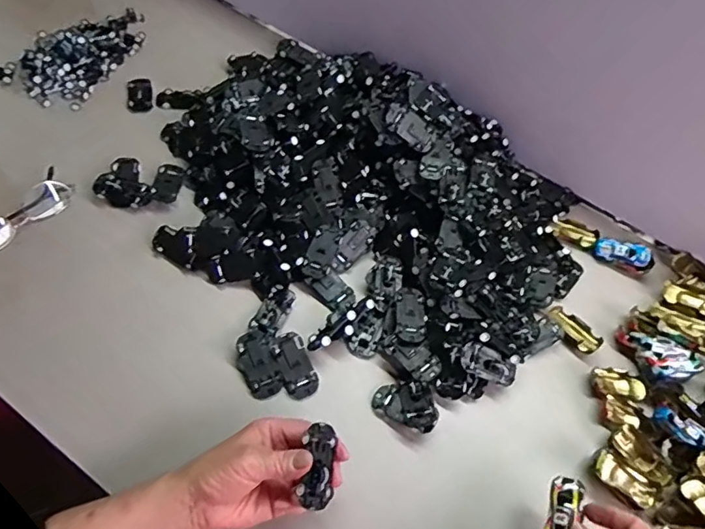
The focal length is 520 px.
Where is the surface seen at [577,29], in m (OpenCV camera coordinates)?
(0.295, -0.307, 0.669)

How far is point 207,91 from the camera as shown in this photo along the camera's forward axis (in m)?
0.712

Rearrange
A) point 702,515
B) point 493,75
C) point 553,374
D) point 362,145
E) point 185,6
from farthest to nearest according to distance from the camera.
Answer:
point 185,6
point 493,75
point 362,145
point 553,374
point 702,515

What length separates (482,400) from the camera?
20.41 inches

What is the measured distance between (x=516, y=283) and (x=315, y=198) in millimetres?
245

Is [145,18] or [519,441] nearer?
[519,441]

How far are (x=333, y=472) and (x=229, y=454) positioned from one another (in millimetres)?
86

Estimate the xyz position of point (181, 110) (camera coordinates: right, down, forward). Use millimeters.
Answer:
(-224, -202, 698)

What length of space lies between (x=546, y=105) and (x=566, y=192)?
5.88 inches

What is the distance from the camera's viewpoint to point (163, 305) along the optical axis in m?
0.566

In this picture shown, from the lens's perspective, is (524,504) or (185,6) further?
(185,6)

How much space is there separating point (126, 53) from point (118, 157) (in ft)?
0.684

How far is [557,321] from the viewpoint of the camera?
0.570 m

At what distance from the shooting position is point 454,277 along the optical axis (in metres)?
0.554

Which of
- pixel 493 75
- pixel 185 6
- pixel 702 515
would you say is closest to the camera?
pixel 702 515

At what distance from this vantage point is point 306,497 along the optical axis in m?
0.410

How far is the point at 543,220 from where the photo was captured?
0.645 metres

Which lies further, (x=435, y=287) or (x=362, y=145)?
(x=362, y=145)

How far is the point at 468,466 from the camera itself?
492mm

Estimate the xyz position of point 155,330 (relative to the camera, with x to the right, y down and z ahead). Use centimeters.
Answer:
(-20.3, 6.9, 55.4)

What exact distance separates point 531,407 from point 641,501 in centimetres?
12.3

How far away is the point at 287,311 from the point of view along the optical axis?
555mm

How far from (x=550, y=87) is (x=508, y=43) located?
0.284 ft
